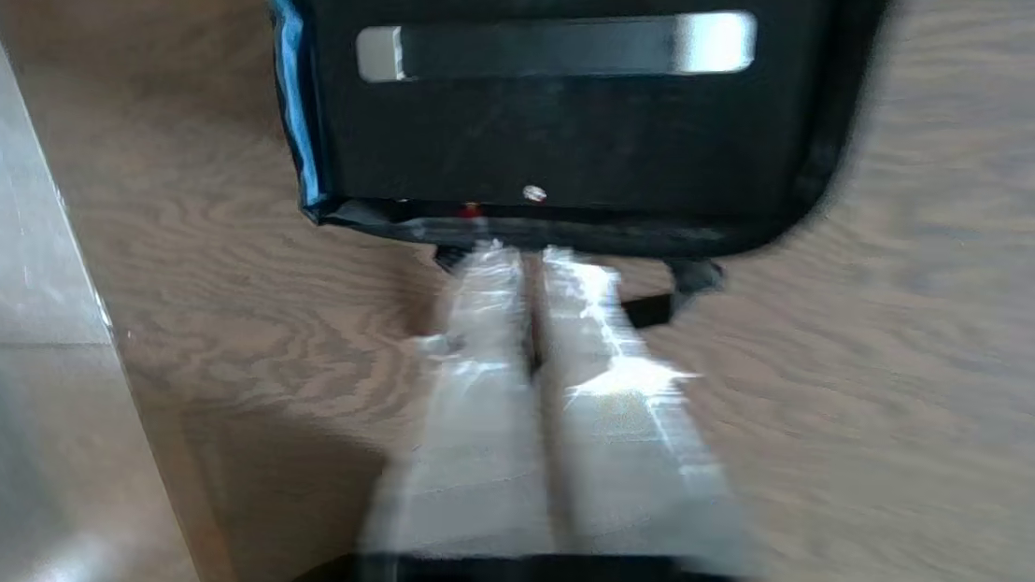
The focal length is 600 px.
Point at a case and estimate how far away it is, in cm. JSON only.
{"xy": [556, 134], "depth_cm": 31.9}
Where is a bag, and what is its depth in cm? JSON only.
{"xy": [816, 152], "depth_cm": 28.0}
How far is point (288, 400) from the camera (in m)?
0.650
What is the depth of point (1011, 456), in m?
0.447
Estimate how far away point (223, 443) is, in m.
0.707
